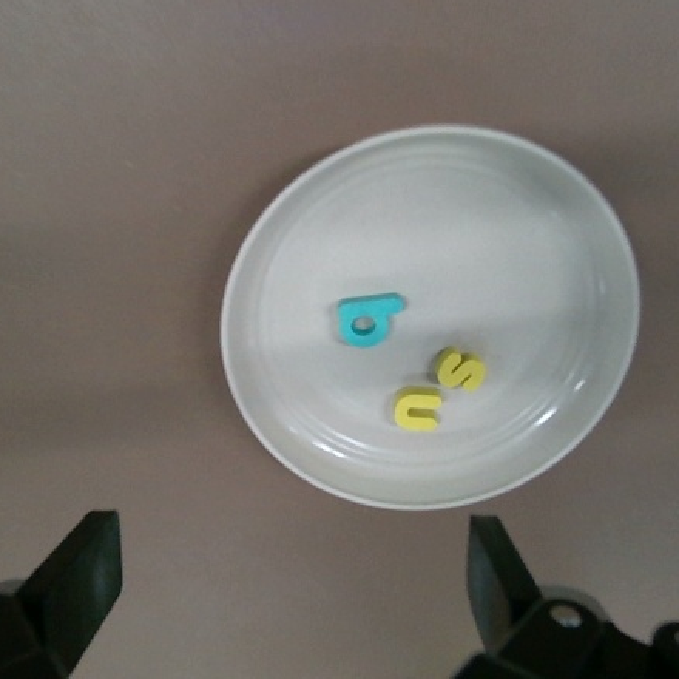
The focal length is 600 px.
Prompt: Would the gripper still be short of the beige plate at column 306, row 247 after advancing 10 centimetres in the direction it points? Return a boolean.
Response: True

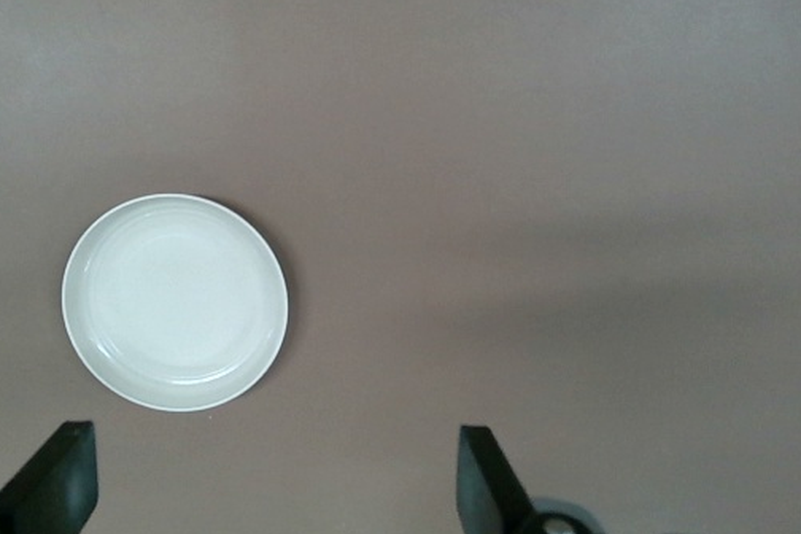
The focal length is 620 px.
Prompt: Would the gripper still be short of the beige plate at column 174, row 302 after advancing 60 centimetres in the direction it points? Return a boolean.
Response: False

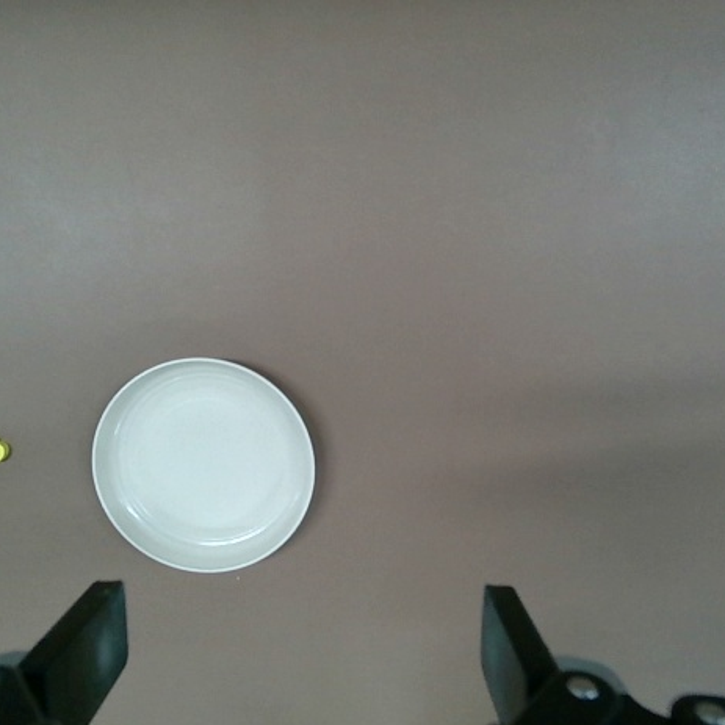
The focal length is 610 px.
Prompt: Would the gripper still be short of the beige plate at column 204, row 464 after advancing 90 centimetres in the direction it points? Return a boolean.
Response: False

